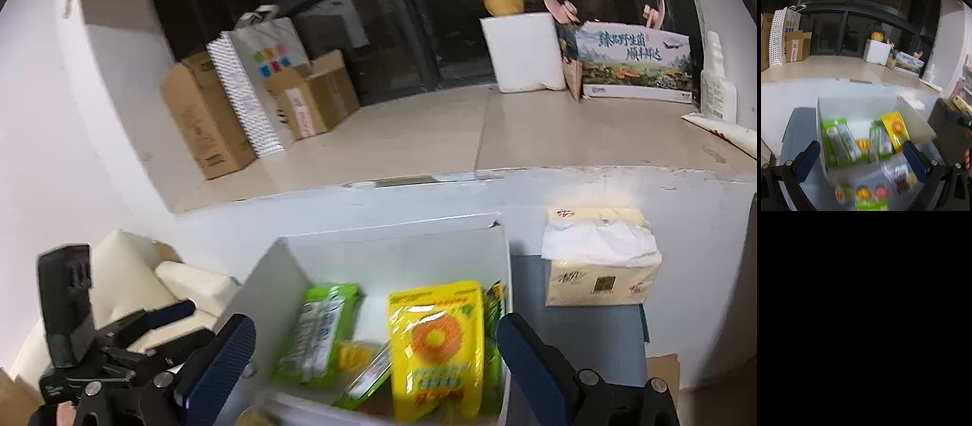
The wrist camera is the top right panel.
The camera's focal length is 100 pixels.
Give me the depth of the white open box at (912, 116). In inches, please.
Close to 12.2 inches.

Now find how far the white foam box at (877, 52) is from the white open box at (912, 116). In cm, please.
Around 55.6 centimeters.

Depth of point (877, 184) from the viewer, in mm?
Approximately 195 millimeters.

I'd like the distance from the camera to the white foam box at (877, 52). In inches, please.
The depth is 25.8 inches.

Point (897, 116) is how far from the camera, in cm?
31.3 centimeters from the camera.

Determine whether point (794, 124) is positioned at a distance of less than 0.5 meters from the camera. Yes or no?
yes

